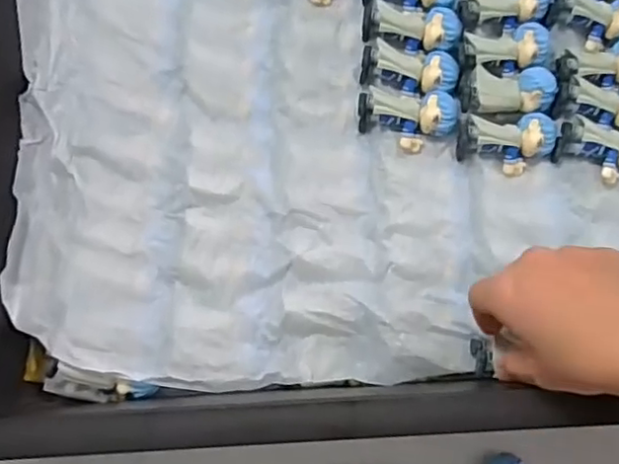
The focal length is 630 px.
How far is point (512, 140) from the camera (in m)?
0.386
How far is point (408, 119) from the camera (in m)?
0.386
